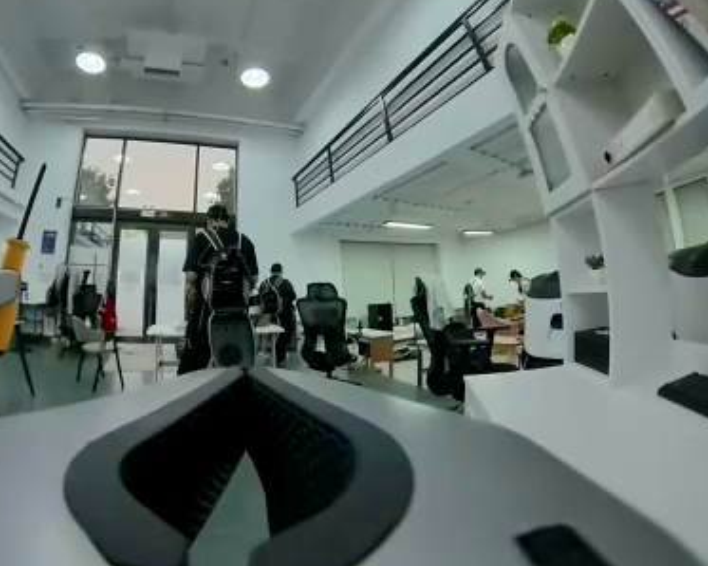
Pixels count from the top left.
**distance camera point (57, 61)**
Maybe 224.8 cm.

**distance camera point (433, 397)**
Maybe 299.8 cm.

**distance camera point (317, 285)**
Maybe 284.7 cm.

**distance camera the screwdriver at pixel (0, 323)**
Maybe 10.8 cm.

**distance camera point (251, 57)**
Maybe 399.8 cm.

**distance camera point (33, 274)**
Maybe 288.2 cm.

